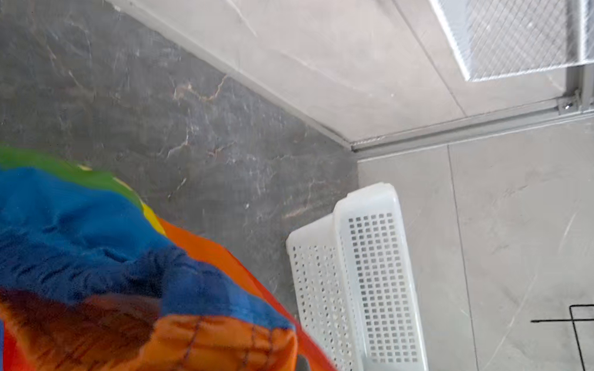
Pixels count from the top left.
- Need depth of the spot at (1, 74) from the camera. (Unit: cm)
- 28.8 cm
- Compute the depth of the spot at (217, 12) in camera coordinates. (Unit: cm)
- 43.8 cm
- Please tell me whether the spot at (285, 152) or the spot at (392, 174) is farther from the camera.
- The spot at (392, 174)
